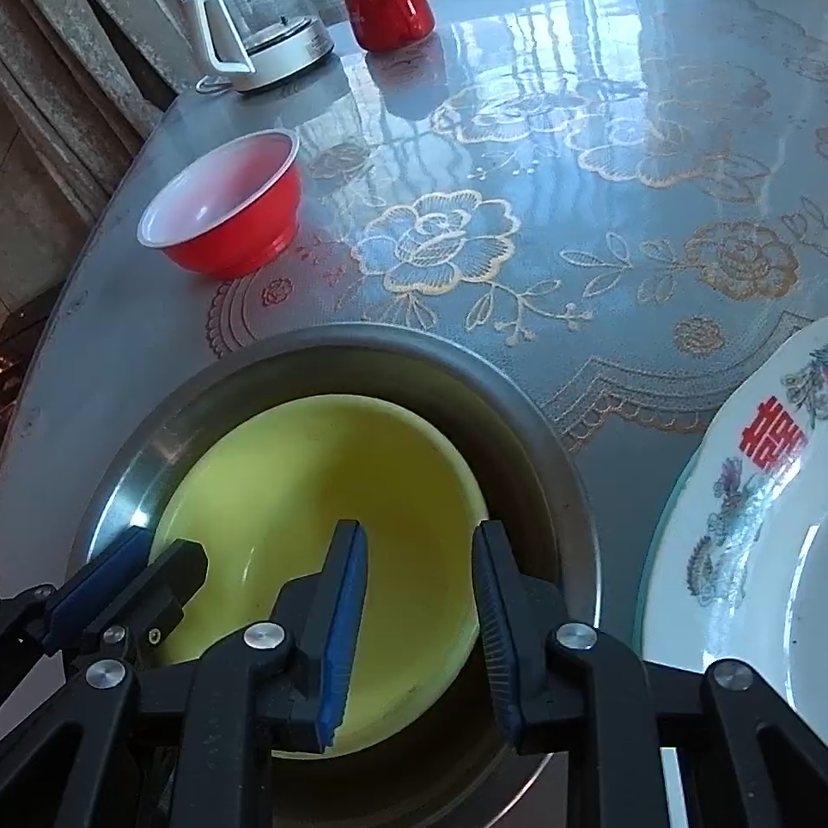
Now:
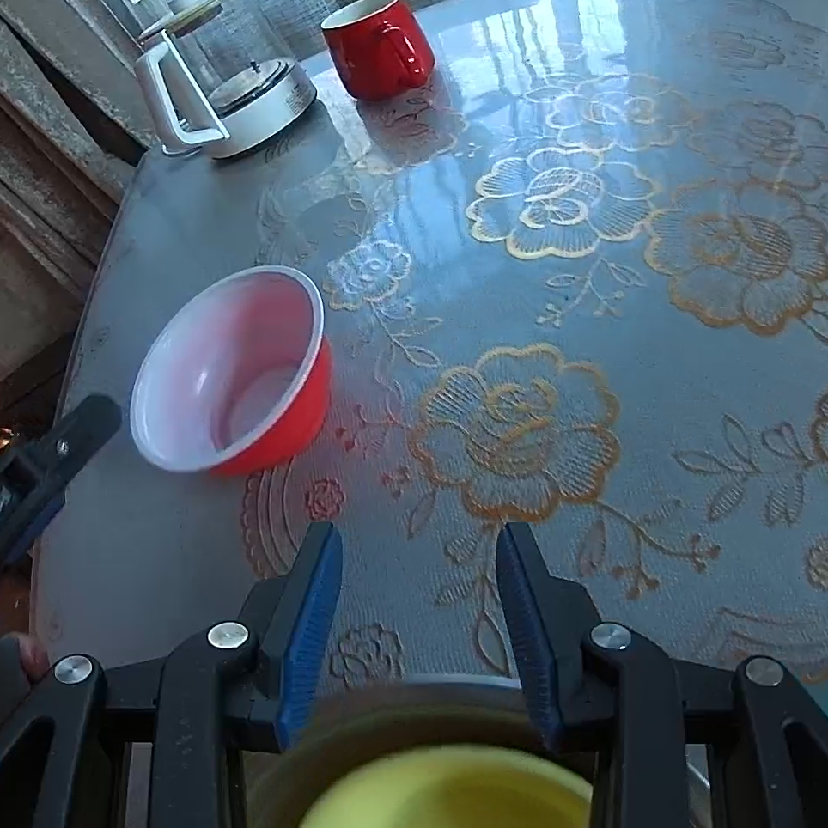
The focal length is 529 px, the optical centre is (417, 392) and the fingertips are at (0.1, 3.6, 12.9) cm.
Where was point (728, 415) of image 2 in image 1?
[612, 233]
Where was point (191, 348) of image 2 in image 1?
[194, 190]
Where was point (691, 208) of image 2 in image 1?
[613, 114]
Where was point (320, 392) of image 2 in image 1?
[286, 207]
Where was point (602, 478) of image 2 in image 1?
[496, 268]
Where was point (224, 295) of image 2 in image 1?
[226, 152]
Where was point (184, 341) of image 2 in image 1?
[190, 184]
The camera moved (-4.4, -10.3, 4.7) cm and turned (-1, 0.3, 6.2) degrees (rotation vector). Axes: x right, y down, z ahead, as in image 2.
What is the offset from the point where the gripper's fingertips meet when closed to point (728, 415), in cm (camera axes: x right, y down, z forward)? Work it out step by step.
Same point in image 1: (612, 233)
Lens distortion: too large to triangulate
Estimated depth ~ 19.3 cm
Right of the camera ~ 13.0 cm
Down from the camera ~ 1.0 cm
Offset = (right, down, depth) - fingertips = (13.0, 1.0, 19.3) - (0.1, 3.6, 12.9) = (12.9, -2.6, 6.4) cm
Would closing now pinch that exact spot? no
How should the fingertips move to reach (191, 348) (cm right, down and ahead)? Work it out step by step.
Same point in image 1: (194, 190)
Lens distortion: too large to triangulate
Estimated depth ~ 27.2 cm
Right of the camera ~ -12.5 cm
Down from the camera ~ -2.4 cm
Offset = (right, down, depth) - fingertips = (-12.5, -2.4, 27.2) - (0.1, 3.6, 12.9) = (-12.6, -6.0, 14.3) cm
Would closing now pinch that exact spot? no
